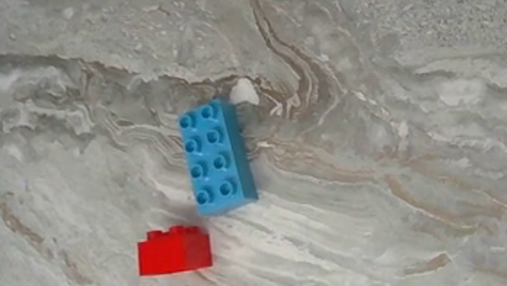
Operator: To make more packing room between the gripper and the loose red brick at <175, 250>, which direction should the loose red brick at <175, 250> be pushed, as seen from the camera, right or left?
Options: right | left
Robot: left
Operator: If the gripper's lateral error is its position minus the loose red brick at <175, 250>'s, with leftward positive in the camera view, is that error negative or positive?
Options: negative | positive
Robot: negative
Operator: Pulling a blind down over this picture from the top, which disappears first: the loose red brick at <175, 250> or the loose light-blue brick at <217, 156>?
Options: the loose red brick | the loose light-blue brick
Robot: the loose light-blue brick
